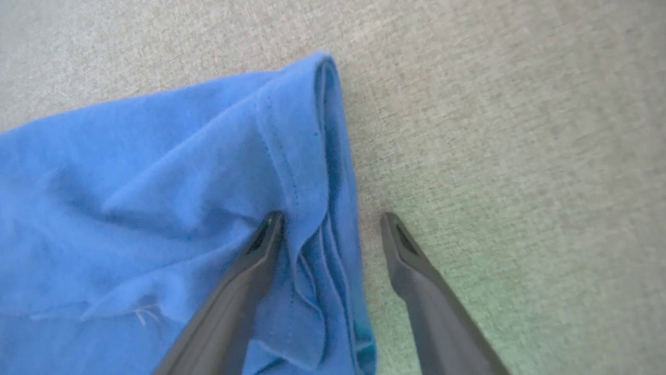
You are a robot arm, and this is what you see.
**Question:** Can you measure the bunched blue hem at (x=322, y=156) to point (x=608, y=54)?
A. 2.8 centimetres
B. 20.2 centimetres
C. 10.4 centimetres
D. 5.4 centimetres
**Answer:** C

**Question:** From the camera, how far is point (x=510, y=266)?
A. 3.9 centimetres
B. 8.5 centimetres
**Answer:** B

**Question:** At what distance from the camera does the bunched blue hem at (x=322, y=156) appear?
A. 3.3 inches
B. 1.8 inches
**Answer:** A

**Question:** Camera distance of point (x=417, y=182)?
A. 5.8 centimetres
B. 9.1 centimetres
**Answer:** B

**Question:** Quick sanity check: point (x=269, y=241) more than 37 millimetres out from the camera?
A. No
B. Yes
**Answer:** B

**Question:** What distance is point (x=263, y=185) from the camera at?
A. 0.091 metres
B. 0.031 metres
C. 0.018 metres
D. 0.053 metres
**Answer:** A

